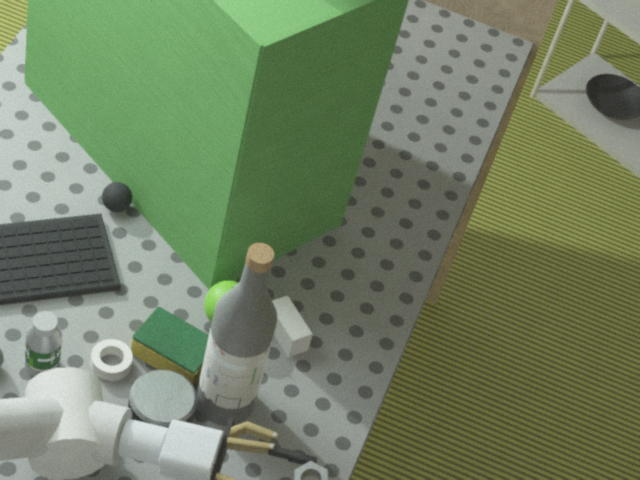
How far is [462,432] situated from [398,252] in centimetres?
80.6

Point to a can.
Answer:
(162,398)

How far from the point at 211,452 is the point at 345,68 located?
50.0 cm

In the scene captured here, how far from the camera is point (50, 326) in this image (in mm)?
1748

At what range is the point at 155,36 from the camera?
1.78 meters

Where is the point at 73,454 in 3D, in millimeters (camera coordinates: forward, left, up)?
(1654, 286, -249)

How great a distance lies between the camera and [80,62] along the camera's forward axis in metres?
1.97

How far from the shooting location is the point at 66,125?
2087 millimetres

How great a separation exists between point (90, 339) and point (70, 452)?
242 mm

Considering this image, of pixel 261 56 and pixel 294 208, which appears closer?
pixel 261 56

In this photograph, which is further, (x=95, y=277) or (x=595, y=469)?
(x=595, y=469)

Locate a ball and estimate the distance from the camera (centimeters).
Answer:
(117, 197), 197.9 centimeters

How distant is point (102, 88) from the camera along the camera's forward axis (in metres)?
1.95

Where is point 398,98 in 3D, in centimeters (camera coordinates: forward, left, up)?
(227.2, -12.5, 22.6)

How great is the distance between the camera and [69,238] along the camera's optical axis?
76.45 inches

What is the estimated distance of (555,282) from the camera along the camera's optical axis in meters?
3.06

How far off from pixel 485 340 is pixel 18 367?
1.33 m

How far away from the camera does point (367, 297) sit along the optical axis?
1.99 m
